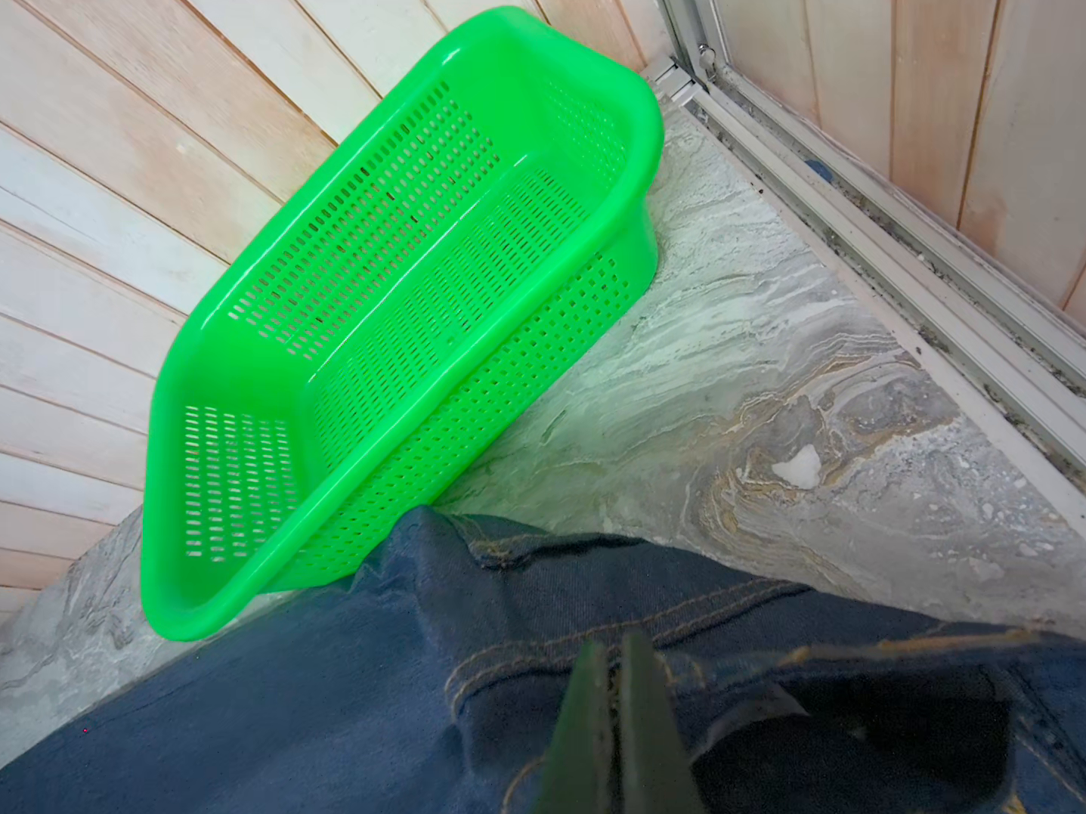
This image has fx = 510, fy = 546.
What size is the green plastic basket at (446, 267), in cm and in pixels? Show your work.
Physical span ≈ 36.9 cm
Opposite edges: (141, 587), (630, 72)
Span in pixels = √((630 - 141)² + (587 - 72)²) = 710 px
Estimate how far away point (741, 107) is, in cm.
41.7
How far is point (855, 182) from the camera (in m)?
0.337
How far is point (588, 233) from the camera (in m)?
0.226
